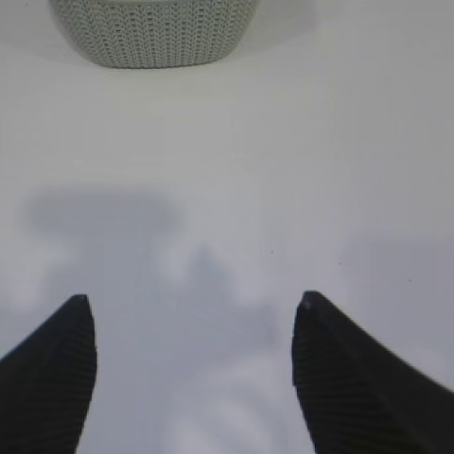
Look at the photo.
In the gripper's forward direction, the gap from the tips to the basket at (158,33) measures 22.4 centimetres.
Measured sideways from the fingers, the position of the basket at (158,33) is 1.8 centimetres left.
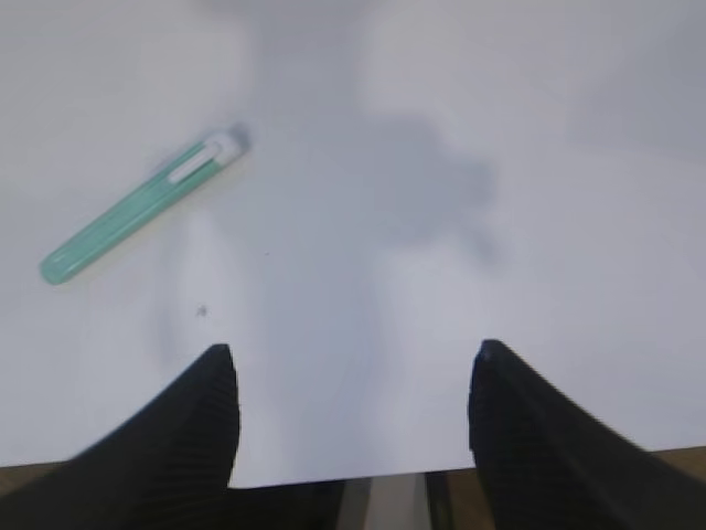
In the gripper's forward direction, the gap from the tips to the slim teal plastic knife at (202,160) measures 15.5 centimetres.
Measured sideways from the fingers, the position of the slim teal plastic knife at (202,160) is 6.8 centimetres left.
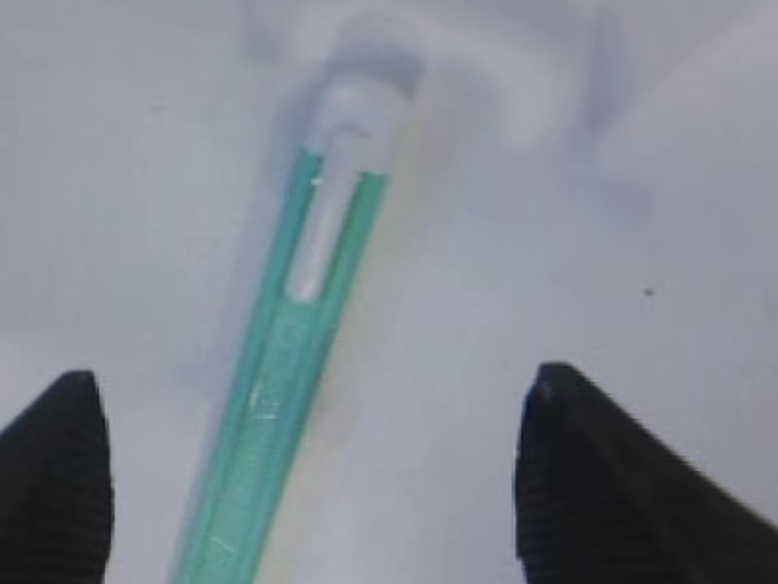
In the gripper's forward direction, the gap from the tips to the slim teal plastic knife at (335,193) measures 3.5 centimetres.
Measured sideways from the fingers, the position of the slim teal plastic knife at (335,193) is 0.5 centimetres right.
